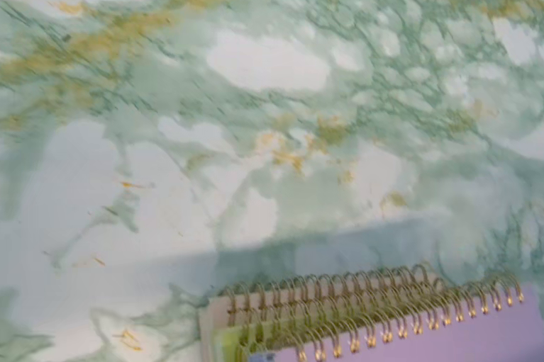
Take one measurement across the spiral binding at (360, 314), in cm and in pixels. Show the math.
Real size ~ 14.0 cm
Opposite edges: (243, 331), (522, 292)
Size in the image = sqrt((522 - 243)**2 + (331 - 292)**2) = 282 px
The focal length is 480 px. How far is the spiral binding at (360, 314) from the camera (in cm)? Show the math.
Depth = focal length * real size / size in the image = 480 * 14.0 / 282 = 23.8 cm
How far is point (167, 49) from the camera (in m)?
0.27
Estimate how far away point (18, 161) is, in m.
0.23
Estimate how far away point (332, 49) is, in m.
0.32
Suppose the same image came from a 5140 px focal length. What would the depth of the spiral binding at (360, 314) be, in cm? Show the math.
Depth = focal length * real size / size in the image = 5140 * 14.0 / 282 = 255.2 cm
